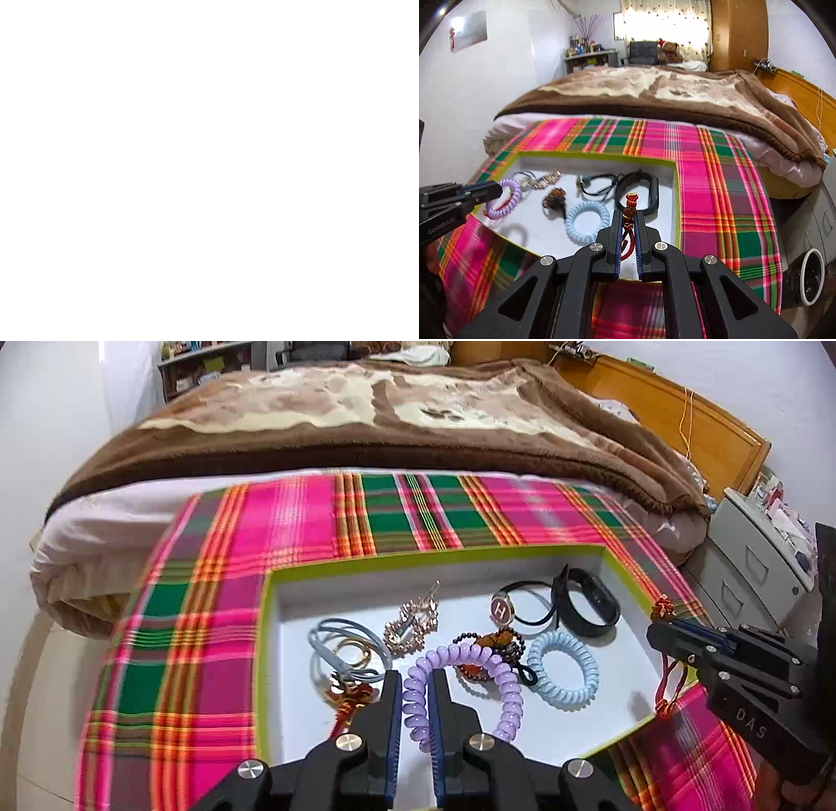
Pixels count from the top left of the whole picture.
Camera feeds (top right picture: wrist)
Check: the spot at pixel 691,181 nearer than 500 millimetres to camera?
Yes.
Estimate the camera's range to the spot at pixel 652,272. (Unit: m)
Approximately 0.063 metres.
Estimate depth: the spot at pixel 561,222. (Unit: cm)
It's about 17.9 centimetres away.
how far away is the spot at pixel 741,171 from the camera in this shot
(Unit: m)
Roughly 0.223 metres from the viewpoint.
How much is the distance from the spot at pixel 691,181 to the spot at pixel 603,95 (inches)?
Roughly 24.2 inches in a straight line.
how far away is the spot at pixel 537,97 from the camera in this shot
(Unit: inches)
Somewhere near 25.3 inches.
